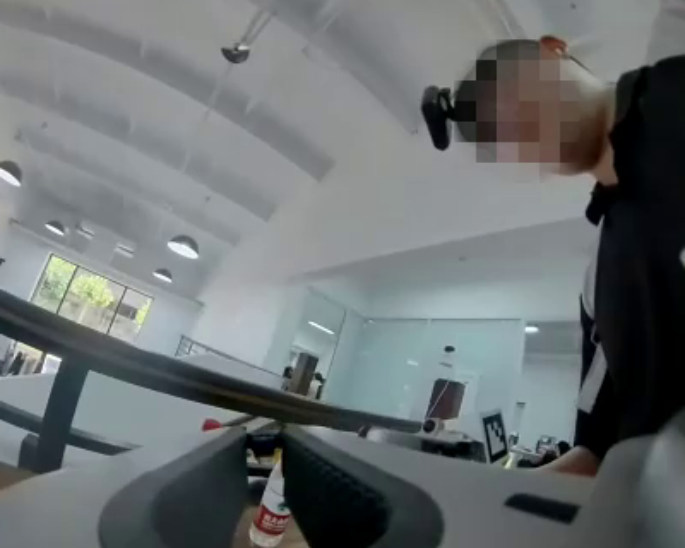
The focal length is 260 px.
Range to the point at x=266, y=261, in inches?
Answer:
167.9 inches
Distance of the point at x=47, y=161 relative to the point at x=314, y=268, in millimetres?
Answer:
6515 millimetres
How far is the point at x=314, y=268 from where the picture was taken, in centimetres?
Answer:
309.9 centimetres
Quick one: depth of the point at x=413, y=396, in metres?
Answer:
3.748 metres
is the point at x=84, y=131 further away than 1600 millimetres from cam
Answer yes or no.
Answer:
yes
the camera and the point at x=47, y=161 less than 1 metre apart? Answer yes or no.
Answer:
no
